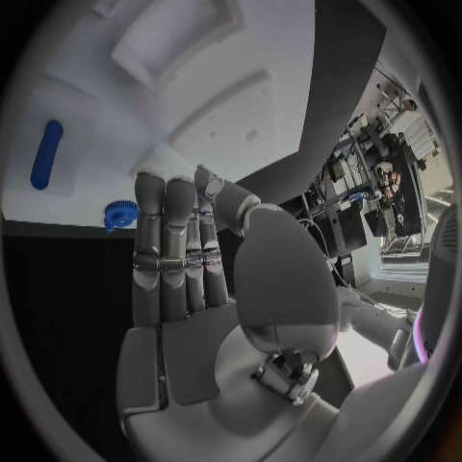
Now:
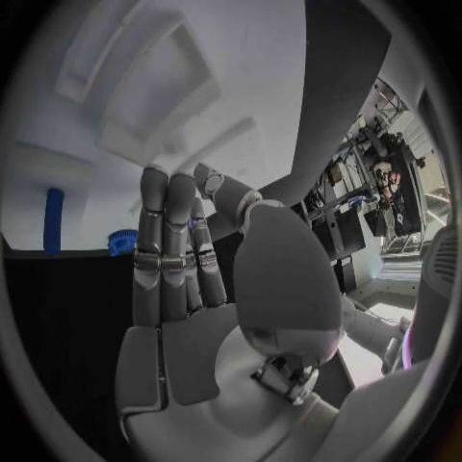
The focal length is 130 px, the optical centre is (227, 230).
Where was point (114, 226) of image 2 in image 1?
[110, 197]
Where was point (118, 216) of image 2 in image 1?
[116, 178]
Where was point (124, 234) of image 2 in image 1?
[122, 206]
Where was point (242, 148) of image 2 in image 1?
[254, 106]
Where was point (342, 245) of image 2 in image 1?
[343, 242]
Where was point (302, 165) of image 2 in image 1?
[310, 143]
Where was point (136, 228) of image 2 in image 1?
[134, 200]
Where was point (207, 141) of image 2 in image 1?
[221, 89]
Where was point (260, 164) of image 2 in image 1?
[270, 131]
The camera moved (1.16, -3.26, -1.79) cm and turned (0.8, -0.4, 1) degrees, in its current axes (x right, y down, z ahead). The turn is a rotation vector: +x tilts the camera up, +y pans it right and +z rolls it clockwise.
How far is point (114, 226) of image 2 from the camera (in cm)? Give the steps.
In image 1: (110, 197)
Lens distortion: too large to triangulate
Depth ≈ 16.1 cm
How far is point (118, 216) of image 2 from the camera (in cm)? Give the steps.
In image 1: (116, 178)
Lens distortion: too large to triangulate
Depth ≈ 14.4 cm
